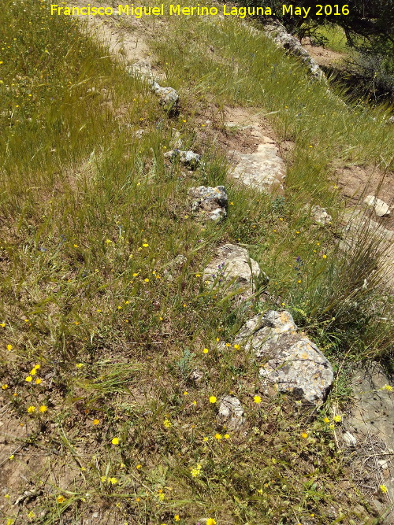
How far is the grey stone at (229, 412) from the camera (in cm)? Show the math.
Edges: (230, 396), (230, 430)
Real size ≈ 23.1 cm
Size in the image = 430 - 396 = 34 px
Focal length ≈ 350 px
Distance from the camera = focal length · real size / size in the image = 350 · 23.1 / 34 = 237.8 cm
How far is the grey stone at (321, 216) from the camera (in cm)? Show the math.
Edges: (311, 215), (330, 215)
Real size ≈ 25.1 cm
Size in the image = 330 - 311 = 19 px
Distance from the camera = focal length · real size / size in the image = 350 · 25.1 / 19 = 462.4 cm
